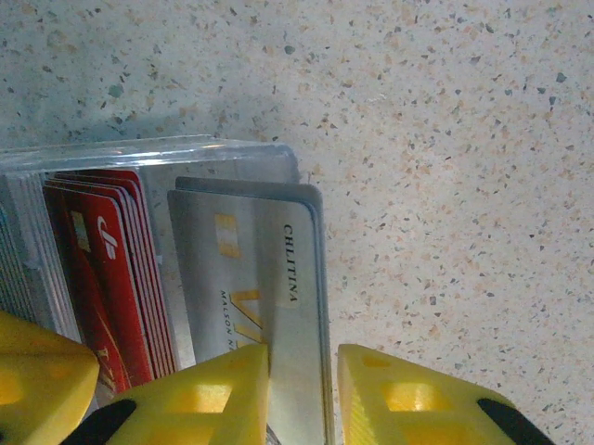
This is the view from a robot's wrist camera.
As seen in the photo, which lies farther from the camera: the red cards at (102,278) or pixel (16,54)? pixel (16,54)
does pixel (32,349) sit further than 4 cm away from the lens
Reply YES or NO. YES
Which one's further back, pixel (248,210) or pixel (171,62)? pixel (171,62)
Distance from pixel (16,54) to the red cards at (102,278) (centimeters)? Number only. 8.7
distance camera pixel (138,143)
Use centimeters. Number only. 12.9
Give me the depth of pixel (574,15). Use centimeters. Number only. 14.0
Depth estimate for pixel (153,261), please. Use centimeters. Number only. 8.4
